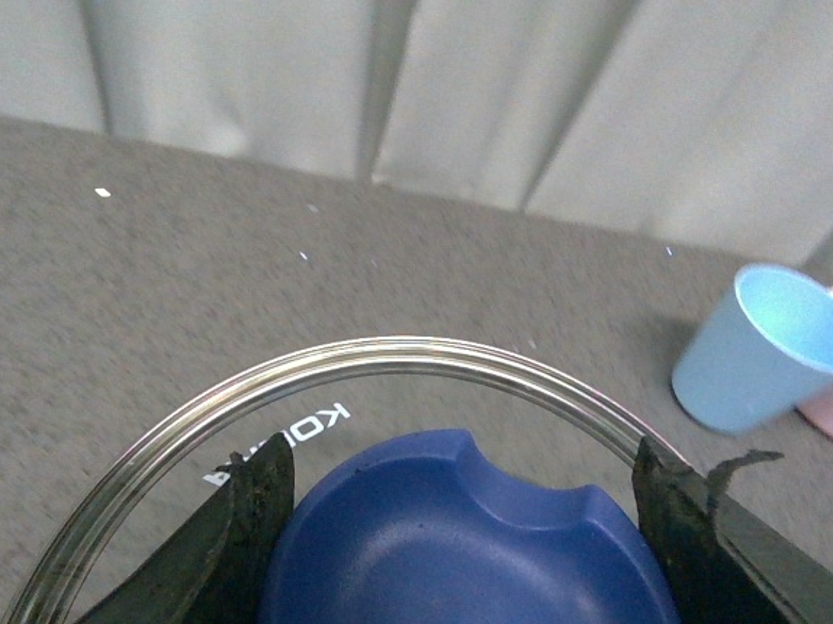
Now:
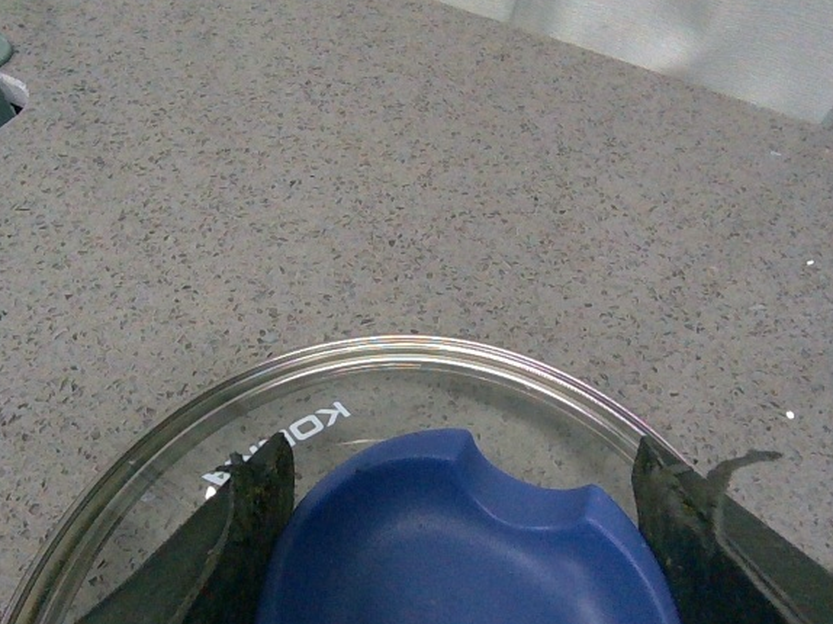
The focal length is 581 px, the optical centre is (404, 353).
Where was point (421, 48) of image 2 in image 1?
[12, 163]
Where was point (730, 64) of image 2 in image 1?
[270, 147]
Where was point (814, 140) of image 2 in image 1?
[339, 194]
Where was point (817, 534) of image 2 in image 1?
hidden
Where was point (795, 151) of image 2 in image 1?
[321, 206]
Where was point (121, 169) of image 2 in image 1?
out of view
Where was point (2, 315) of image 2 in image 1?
out of view
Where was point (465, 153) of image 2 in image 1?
[38, 249]
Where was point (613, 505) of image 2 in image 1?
on the gripper
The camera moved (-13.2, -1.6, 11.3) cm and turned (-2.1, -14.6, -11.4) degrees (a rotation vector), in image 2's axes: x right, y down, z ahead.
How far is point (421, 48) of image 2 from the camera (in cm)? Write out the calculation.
Match in image 1: (12, 163)
Lens distortion: small
With the camera's turn undone = (12, 163) rotated by (2.1, 14.6, 11.4) degrees = (235, 110)
Shift in x = 235 - 421 = -186 px
Pixels from centre = 235 - 404 = -169 px
Depth = (focal length · move right - pixels from centre · move ahead) / shift = (581 · (-13.2) - (-169) · 11.3) / (-186) = (-7669.2 - (-1909.7)) / (-186) = -5759.5 / (-186) = 31.0 cm
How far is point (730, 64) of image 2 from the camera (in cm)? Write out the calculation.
Match in image 1: (270, 147)
Lens distortion: small
With the camera's turn undone = (270, 147) rotated by (2.1, 14.6, 11.4) degrees = (464, 119)
Shift in x = 464 - 730 = -266 px
Pixels from centre = 464 - 404 = 60 px
Depth = (focal length · move right - pixels from centre · move ahead) / shift = (581 · (-13.2) - 60 · 11.3) / (-266) = (-7669.2 - 678) / (-266) = -8347.2 / (-266) = 31.4 cm
